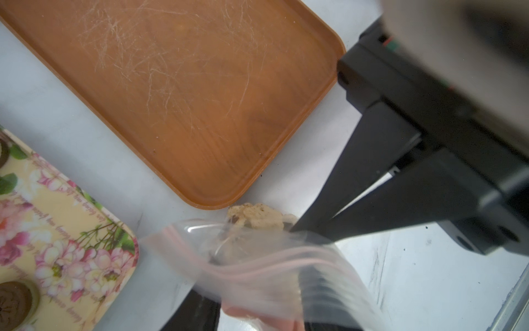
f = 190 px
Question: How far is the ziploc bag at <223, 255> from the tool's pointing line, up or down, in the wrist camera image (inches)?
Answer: up 0.4 inches

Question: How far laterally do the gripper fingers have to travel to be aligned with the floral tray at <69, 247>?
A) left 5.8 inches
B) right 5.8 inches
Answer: A) left 5.8 inches

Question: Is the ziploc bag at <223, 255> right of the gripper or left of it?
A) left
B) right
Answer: A) left

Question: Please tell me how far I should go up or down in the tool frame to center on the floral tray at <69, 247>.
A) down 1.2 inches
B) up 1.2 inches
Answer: A) down 1.2 inches

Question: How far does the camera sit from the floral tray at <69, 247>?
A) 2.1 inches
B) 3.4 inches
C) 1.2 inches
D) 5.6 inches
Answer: D) 5.6 inches

